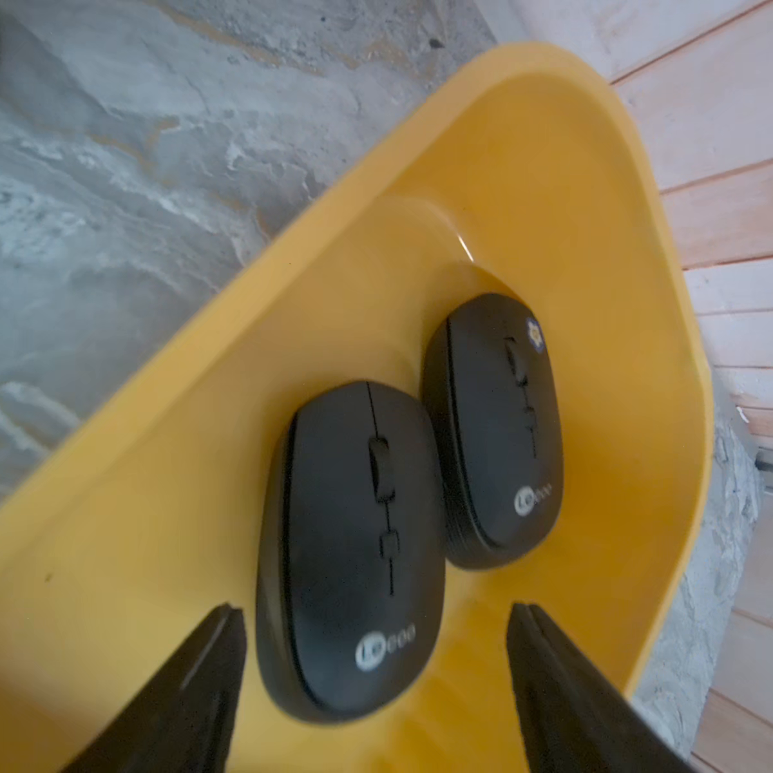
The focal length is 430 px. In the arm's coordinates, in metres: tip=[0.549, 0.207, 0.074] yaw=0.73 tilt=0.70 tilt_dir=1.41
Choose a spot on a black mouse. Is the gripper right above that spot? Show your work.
Black mouse: at (351, 540)
Going straight down, the gripper lands at: (333, 580)
Offset right in the picture ≈ 0.005 m
Offset up in the picture ≈ 0.009 m
Picture right, in the arm's axes = (cos(yaw), sin(yaw)) = (cos(0.73), sin(0.73)) = (0.745, 0.667)
Picture up, in the arm's axes = (-sin(yaw), cos(yaw)) = (-0.667, 0.745)
Move = offset right × picture right + offset up × picture up = 0.005 × (0.745, 0.667) + 0.009 × (-0.667, 0.745) = (-0.002, 0.010) m
New position = tip + move = (0.549, 0.207) + (-0.002, 0.010) = (0.547, 0.217) m
Length of the move = √((-0.002)² + 0.010²) = 0.010 m
Lined up (within 0.02 m)? 0.010 < 0.02, so yes
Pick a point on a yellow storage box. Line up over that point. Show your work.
Yellow storage box: at (505, 197)
Going straight down, the gripper lands at: (333, 580)
Offset right in the picture ≈ 0.056 m
Offset up in the picture ≈ 0.103 m
Picture right, in the arm's axes = (cos(yaw), sin(yaw)) = (cos(0.73), sin(0.73)) = (0.745, 0.667)
Picture up, in the arm's axes = (-sin(yaw), cos(yaw)) = (-0.667, 0.745)
Move = offset right × picture right + offset up × picture up = 0.056 × (0.745, 0.667) + 0.103 × (-0.667, 0.745) = (-0.027, 0.114) m
New position = tip + move = (0.549, 0.207) + (-0.027, 0.114) = (0.522, 0.321) m
Length of the move = √((-0.027)² + 0.114²) = 0.117 m
Lined up already (within 0.02 m)? 0.117 ≥ 0.02, so no
